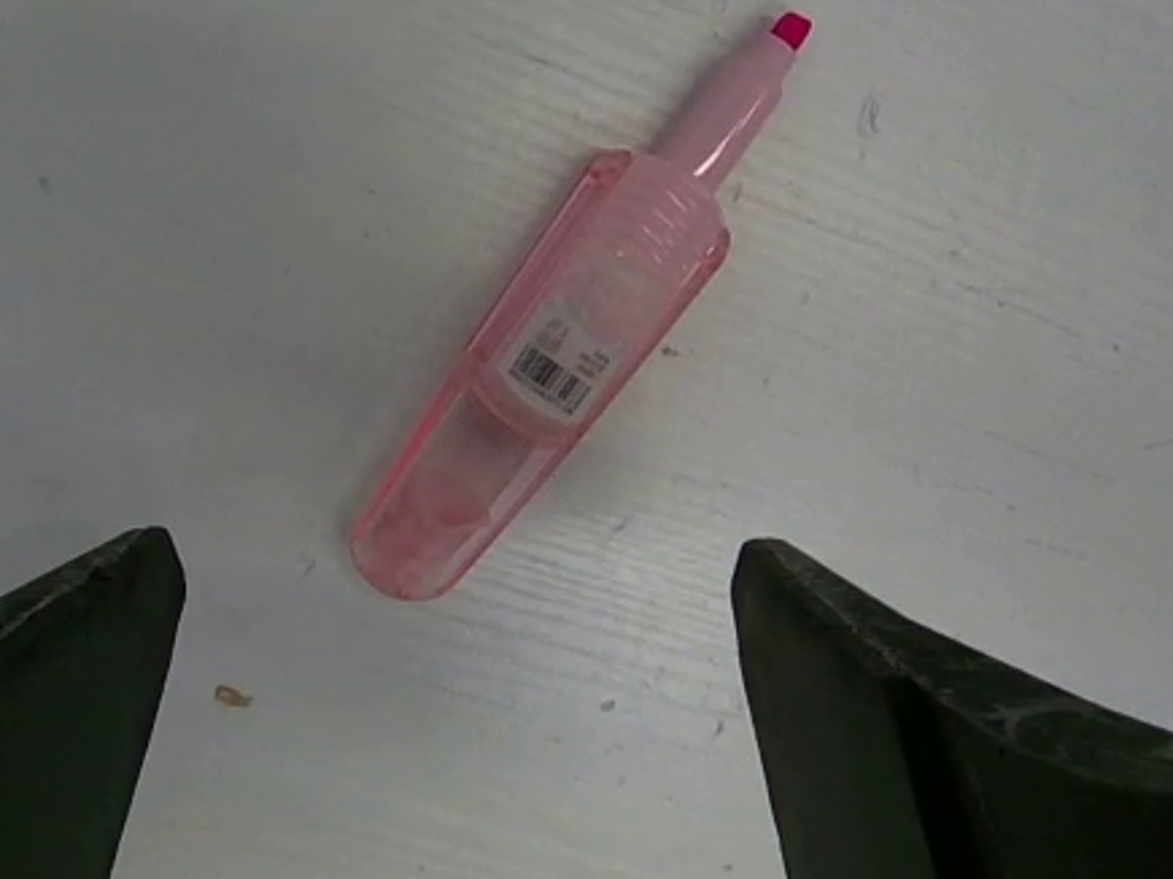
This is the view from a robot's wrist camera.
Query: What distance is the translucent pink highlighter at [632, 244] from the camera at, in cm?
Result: 17 cm
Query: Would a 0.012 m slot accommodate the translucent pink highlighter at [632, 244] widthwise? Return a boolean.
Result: false
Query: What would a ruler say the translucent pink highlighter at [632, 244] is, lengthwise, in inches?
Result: 5 in
